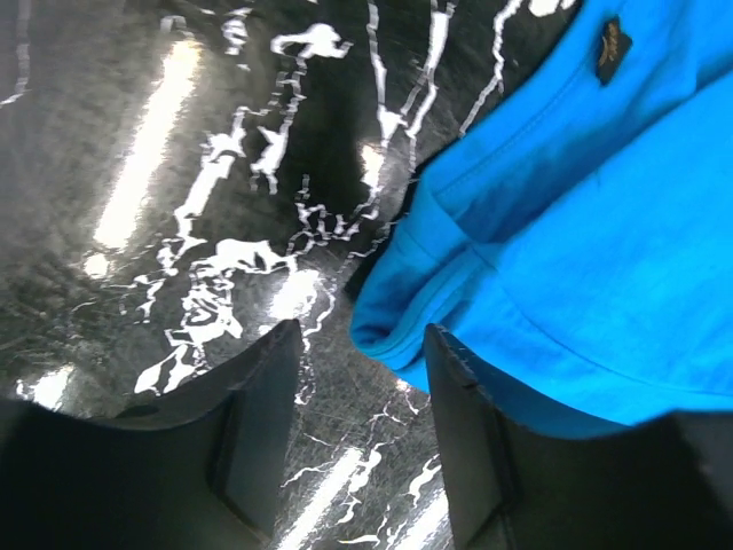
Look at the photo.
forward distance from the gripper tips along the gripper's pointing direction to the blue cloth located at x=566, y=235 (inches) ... 2
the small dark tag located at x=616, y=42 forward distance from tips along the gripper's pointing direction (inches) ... 3
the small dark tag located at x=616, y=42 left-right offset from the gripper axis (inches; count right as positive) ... 3
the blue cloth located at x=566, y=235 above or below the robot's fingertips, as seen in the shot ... above
